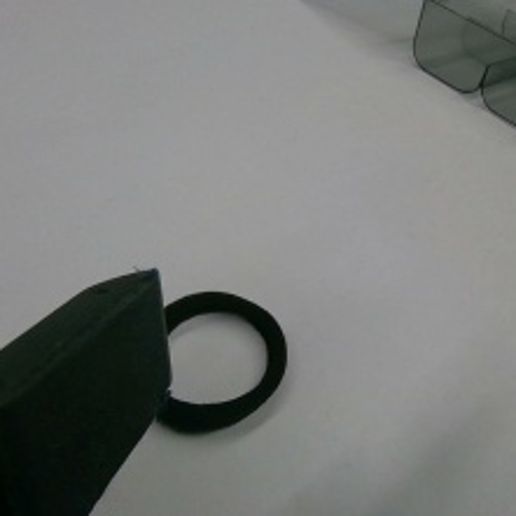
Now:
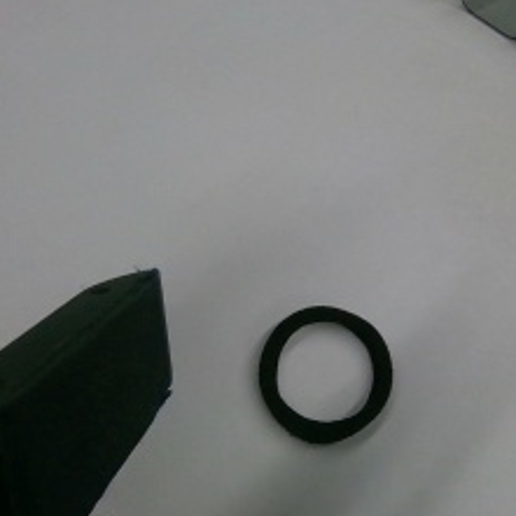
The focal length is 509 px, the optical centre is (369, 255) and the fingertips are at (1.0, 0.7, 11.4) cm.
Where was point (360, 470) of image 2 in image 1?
[233, 467]
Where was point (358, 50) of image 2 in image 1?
[309, 90]
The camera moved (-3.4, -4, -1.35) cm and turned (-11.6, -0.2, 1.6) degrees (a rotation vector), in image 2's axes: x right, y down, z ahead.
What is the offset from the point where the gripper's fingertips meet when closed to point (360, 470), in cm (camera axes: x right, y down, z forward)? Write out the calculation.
Match in image 1: (233, 467)
Lens distortion: small
With the camera's turn undone = (233, 467) rotated by (11.6, 0.2, -1.6) degrees = (247, 357)
Disparity in x = 247 − 360 = -113 px
Pixels from centre = 247 − 369 = -122 px
Depth = (focal length × move right − pixels from centre × move ahead) / disparity = (509 × (-3.4) − (-122) × (-1.35)) / (-113) = (-1730.6 − 164.7) / (-113) = -1895.3 / (-113) = 16.8 cm
Right of the camera = (x − centre x) × depth / focal length = (360 − 369) × 16.8 / 509 = -0.3 cm
Down from the camera = (y − centre y) × depth / focal length = (470 − 255) × 16.8 / 509 = 7.1 cm
From the fingertips = (right, down, depth) − fingertips = (-0.3, 7.1, 16.8) − (1.0, 0.7, 11.4) = (-1.3, 6.4, 5.4) cm
Would the fingertips close on that exact spot? no
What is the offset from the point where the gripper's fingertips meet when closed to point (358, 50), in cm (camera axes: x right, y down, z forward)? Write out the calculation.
Match in image 1: (309, 90)
Lens distortion: small
With the camera's turn undone = (309, 90) rotated by (11.6, 0.2, -1.6) degrees = (299, -32)
Disparity in y = -32 − 50 = -82 px
Pixels from centre = -32 − 255 = -287 px
Depth = (focal length × move down − pixels from centre × move ahead) / disparity = (509 × (-4) − (-287) × (-1.35)) / (-82) = (-2036 − 387.45) / (-82) = -2423.45 / (-82) = 29.6 cm
Right of the camera = (x − centre x) × depth / focal length = (358 − 369) × 29.6 / 509 = -0.6 cm
Down from the camera = (y − centre y) × depth / focal length = (50 − 255) × 29.6 / 509 = -11.9 cm
From the fingertips = (right, down, depth) − fingertips = (-0.6, -11.9, 29.6) − (1.0, 0.7, 11.4) = (-1.6, -12.6, 18.2) cm
Would the fingertips close on that exact spot? no
